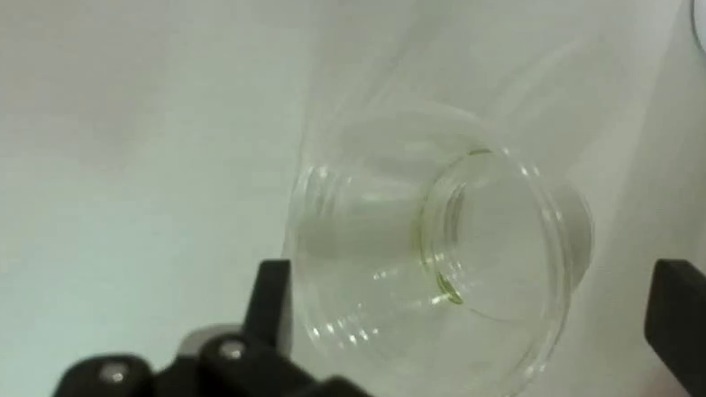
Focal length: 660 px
I want to know how far point (57, 375) is from the camera. (Unit: mm) A rough figure will do. Write numbers in words.
Two hundred one millimetres.
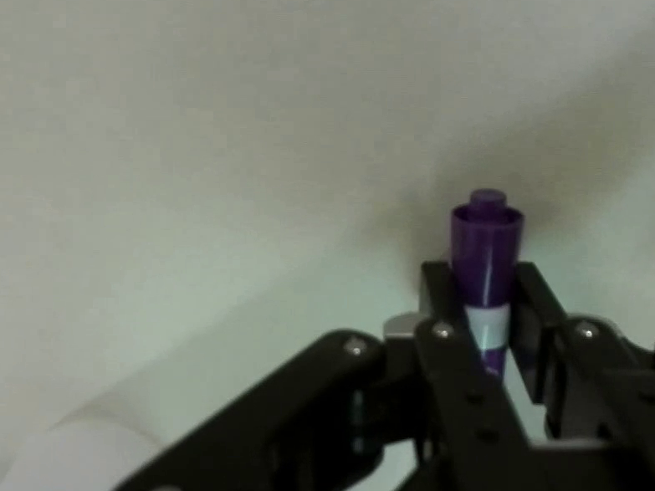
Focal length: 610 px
I want to know how far the marker at (486, 248) is from the camera. (Unit: mm) A rough figure will do. Write numbers in words.
One hundred fifty millimetres.
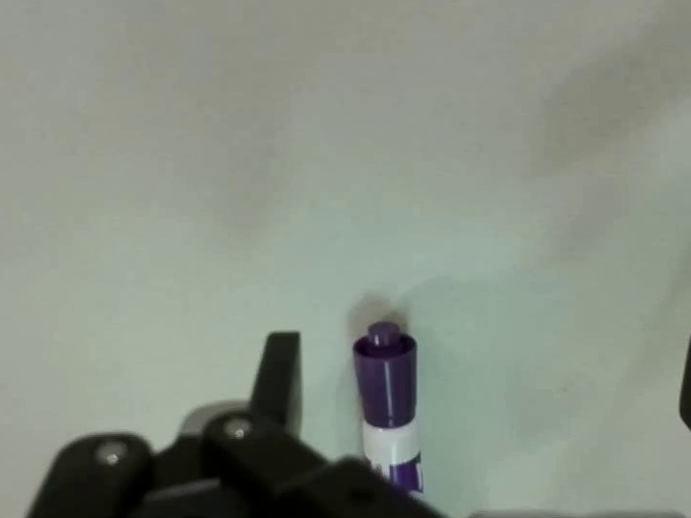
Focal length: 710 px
I want to know how far point (612, 364) is from the camera. (Unit: mm) A rough figure will do. Write numbers in words.
Two hundred twenty-one millimetres.
